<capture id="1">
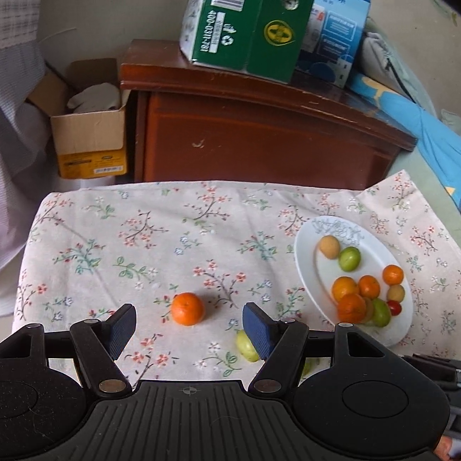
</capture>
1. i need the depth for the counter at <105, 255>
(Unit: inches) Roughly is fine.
11 inches.
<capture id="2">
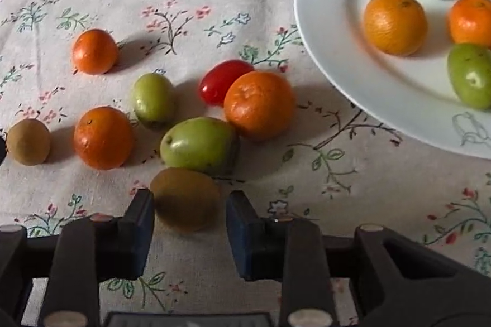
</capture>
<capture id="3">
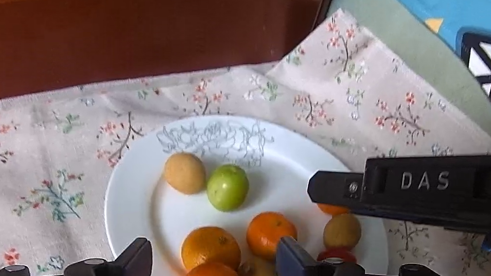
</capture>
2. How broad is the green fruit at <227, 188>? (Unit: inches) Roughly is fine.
1 inch.
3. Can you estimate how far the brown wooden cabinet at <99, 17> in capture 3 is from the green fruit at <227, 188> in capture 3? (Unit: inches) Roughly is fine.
7 inches.
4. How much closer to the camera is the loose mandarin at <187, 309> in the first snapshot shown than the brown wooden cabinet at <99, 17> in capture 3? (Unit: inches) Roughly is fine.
2 inches.
